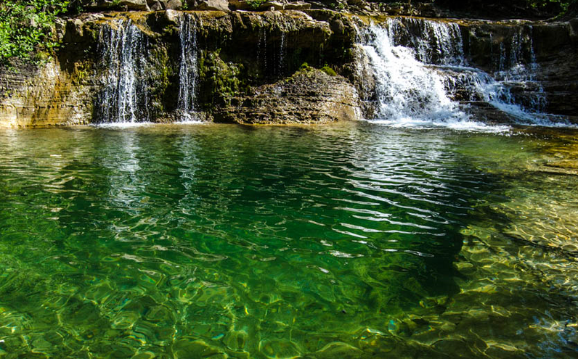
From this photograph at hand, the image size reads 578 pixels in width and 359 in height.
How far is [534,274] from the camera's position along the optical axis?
12.7 ft

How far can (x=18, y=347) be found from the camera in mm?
2586

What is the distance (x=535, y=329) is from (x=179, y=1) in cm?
2125

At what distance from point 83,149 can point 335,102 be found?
35.4 feet

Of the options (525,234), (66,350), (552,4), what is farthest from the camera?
(552,4)

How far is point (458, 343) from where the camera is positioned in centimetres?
288

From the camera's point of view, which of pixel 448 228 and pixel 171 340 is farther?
pixel 448 228

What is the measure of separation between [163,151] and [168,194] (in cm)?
391

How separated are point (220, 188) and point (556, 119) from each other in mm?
14985

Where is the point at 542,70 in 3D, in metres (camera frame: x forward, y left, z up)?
(19.71, -10.92, 4.71)

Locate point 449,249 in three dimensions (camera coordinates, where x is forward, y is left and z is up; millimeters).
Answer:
(4441, -1597, -709)

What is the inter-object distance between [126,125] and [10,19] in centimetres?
491

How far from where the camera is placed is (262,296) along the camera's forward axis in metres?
3.43

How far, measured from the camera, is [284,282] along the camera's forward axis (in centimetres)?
366

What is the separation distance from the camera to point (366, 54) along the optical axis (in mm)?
19086

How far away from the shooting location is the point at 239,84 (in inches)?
697

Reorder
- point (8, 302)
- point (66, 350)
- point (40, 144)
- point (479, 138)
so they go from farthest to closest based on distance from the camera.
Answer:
point (479, 138)
point (40, 144)
point (8, 302)
point (66, 350)

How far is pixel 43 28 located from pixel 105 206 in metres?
12.3

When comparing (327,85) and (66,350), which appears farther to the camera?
(327,85)

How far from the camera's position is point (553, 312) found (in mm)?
3267

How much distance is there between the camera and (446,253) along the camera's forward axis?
14.2 ft

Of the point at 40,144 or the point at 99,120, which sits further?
the point at 99,120

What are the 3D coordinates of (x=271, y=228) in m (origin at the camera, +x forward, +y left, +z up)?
(4.91, 0.21, -0.58)
